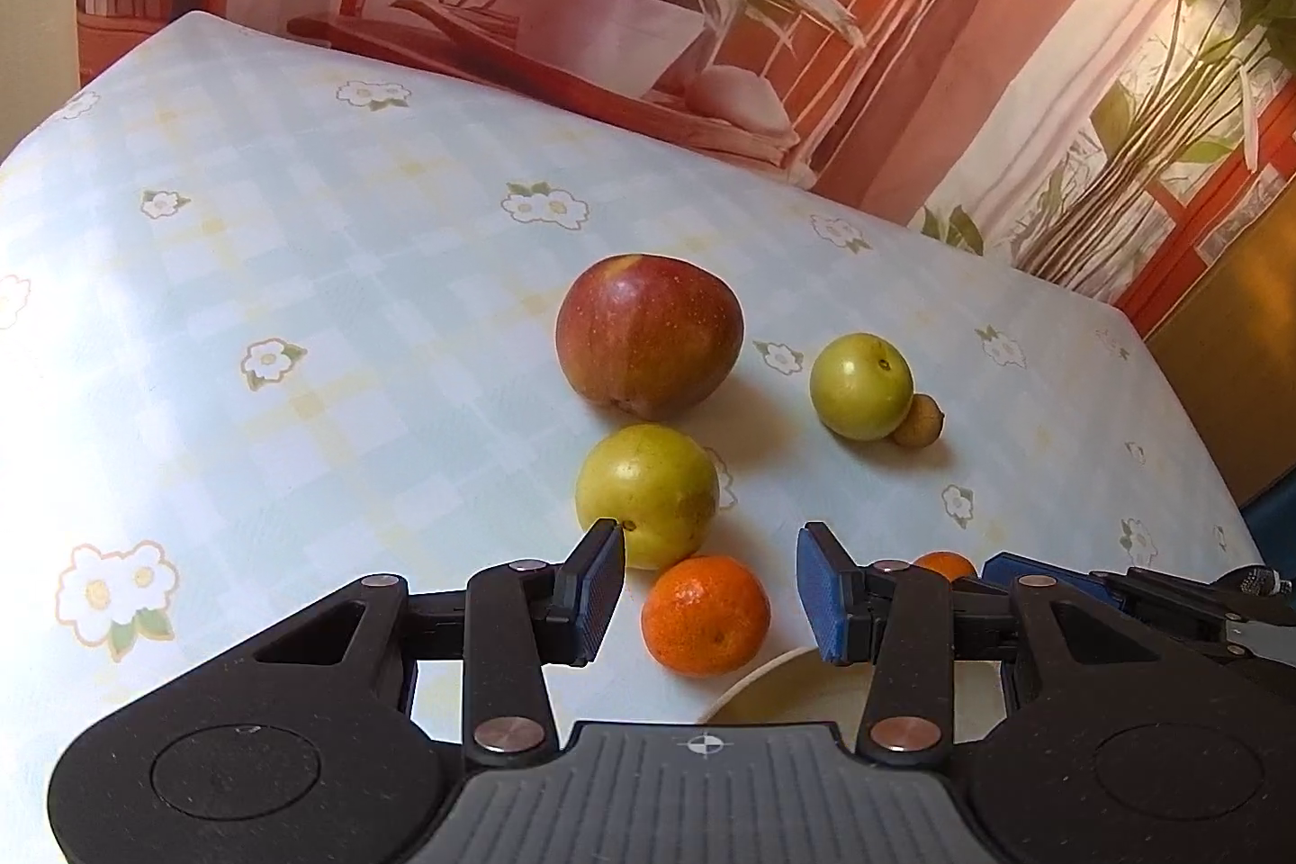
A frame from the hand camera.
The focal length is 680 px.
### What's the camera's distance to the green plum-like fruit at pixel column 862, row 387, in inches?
11.1

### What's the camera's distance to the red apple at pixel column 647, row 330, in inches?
9.0

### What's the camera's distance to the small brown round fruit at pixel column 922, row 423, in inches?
12.0

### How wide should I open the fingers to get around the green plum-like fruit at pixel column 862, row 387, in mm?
47

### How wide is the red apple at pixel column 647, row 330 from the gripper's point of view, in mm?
67

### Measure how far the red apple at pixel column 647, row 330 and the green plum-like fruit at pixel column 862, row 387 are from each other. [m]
0.104

